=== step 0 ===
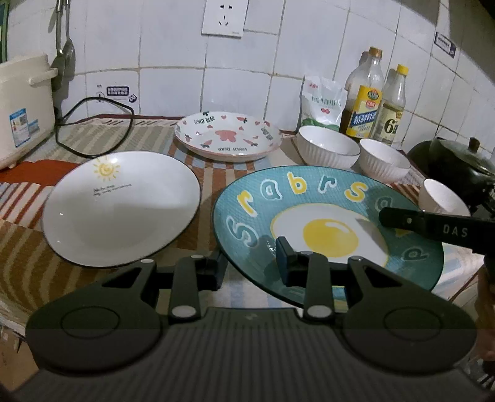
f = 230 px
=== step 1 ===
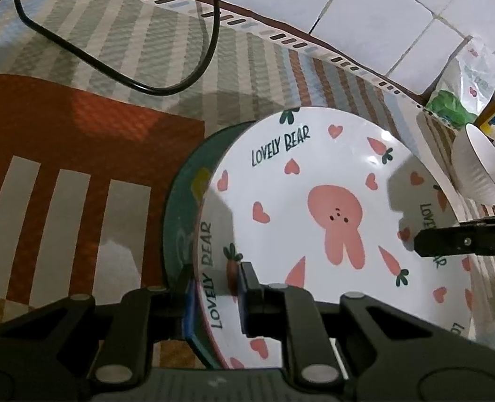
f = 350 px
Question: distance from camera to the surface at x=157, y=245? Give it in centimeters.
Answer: Roughly 20.8 cm.

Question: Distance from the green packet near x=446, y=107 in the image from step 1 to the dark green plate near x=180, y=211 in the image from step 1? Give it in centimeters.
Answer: Roughly 50.1 cm.

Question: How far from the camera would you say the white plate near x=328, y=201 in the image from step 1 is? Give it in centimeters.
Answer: Roughly 22.1 cm.

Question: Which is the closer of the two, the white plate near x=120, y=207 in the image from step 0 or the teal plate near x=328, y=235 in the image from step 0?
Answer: The teal plate.

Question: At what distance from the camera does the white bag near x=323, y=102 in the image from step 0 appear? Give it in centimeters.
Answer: Roughly 49.9 cm.

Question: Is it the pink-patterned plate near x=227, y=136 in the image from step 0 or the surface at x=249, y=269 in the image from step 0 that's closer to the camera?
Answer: The surface at x=249, y=269 in the image from step 0.

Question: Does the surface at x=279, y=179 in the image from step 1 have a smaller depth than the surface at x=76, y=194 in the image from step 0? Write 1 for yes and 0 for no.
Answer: 1

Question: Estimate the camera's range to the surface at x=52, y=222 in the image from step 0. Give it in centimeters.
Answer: Roughly 18.2 cm.

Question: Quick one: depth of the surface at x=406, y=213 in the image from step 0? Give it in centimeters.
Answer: Roughly 17.9 cm.

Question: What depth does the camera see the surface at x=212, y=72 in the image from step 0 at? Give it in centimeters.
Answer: Roughly 46.0 cm.

